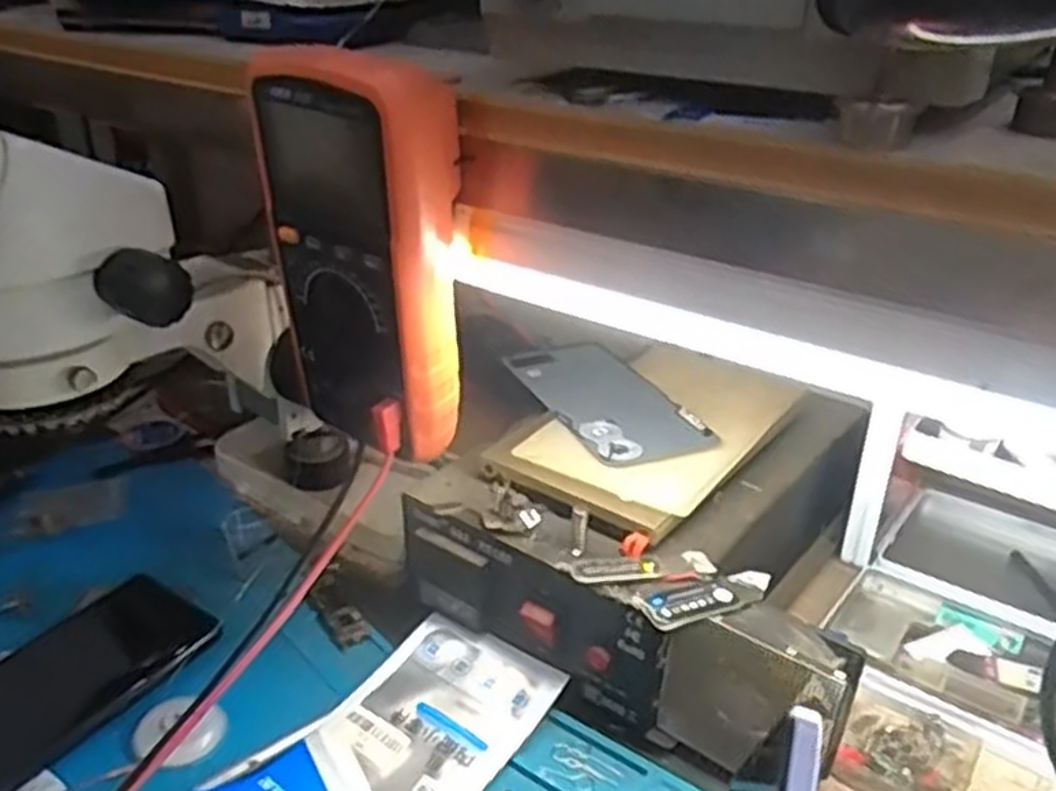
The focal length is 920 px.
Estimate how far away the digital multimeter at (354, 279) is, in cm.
41.2
